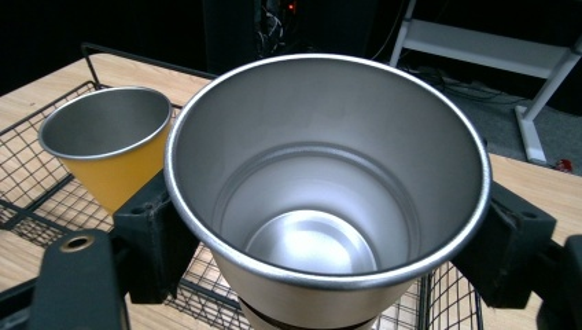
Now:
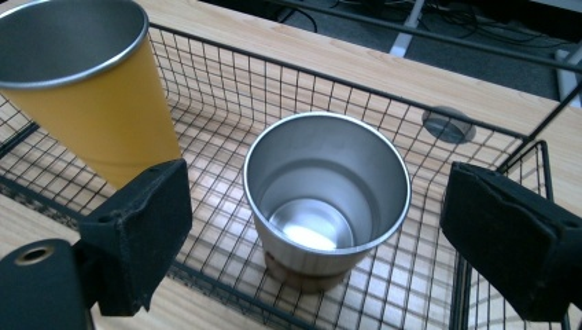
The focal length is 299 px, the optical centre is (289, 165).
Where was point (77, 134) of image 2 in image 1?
[112, 191]
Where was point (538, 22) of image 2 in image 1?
[497, 82]
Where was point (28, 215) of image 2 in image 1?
hidden
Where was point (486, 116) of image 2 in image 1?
hidden
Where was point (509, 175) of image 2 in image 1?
hidden
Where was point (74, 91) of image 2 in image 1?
[118, 161]
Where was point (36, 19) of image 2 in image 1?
[86, 108]
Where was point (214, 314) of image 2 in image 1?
out of view
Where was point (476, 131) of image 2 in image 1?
hidden
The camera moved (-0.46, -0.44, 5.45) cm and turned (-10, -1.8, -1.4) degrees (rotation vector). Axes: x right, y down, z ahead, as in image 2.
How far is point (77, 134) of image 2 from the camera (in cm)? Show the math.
In image 1: (112, 191)
Lens distortion: small
Without the rotation = (112, 191) rotated by (10, 1.8, 1.4) degrees = (124, 135)
Disparity in x = 124 - 77 = 47 px
Pixels from centre = 124 - 289 = -165 px
Depth = (focal length * move right - pixels from centre * move ahead) / disparity = (299 * (-0.46) - (-165) * 5.45) / 47 = (-137.54 - (-899.25)) / 47 = 761.71 / 47 = 16.2 cm
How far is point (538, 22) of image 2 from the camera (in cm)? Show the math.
In image 1: (497, 82)
Lens distortion: small
Without the rotation = (497, 82) rotated by (10, 1.8, 1.4) degrees = (529, 25)
Disparity in x = 529 - 538 = -9 px, too small to triangulate
Estimated depth: about 155.3 cm
